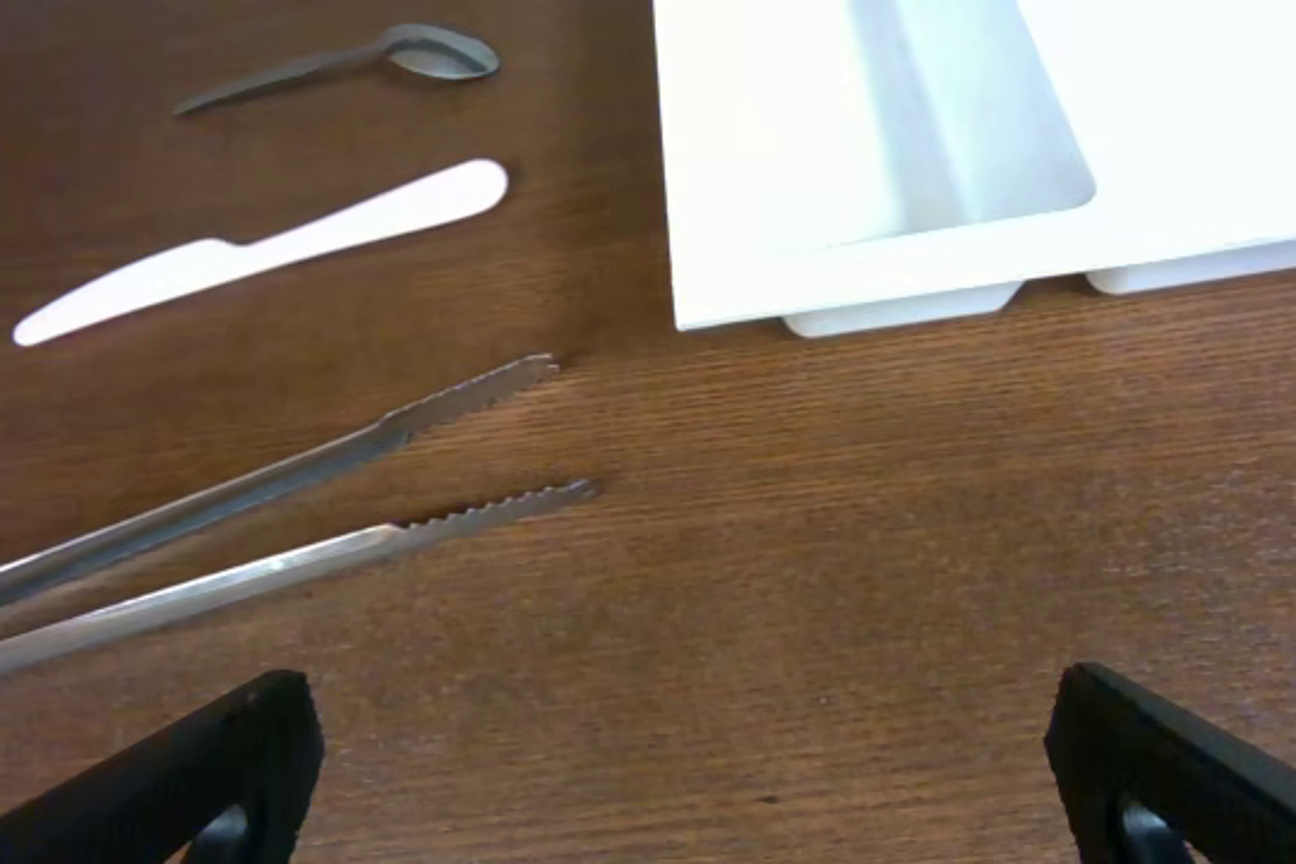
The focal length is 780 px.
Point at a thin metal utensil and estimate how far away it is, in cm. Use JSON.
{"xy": [363, 548], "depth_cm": 20.2}
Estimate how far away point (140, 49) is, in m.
0.335
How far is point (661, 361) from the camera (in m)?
0.216
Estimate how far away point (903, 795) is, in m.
0.158
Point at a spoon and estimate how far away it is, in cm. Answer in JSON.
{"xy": [442, 56], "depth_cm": 28.8}
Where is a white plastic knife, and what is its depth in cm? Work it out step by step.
Location: (450, 195)
Endpoints: (22, 320), (508, 177)
Apparent size = √((508 - 22)² + (320 - 177)²) = 507 px
Real size ≈ 17.5 cm
Depth = focal length × real size / apparent size = 780 × 17.5 / 507 = 26.9 cm
